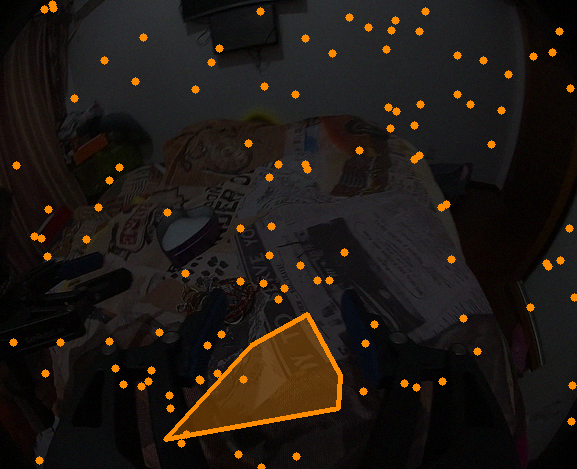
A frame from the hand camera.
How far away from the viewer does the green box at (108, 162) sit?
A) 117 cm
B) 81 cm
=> A
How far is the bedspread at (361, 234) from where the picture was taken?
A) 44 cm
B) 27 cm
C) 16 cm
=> B
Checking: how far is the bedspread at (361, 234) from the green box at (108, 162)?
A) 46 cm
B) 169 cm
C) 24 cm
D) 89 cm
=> B
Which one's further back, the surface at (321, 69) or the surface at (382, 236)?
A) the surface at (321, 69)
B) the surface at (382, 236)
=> A
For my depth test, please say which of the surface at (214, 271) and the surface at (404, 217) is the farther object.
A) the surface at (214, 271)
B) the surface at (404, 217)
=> B
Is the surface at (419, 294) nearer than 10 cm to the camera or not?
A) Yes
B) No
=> B
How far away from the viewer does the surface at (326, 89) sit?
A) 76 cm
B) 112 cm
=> B
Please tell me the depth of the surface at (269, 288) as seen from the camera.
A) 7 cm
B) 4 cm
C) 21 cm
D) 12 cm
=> C
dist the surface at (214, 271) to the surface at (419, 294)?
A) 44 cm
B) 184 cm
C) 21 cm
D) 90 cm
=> C
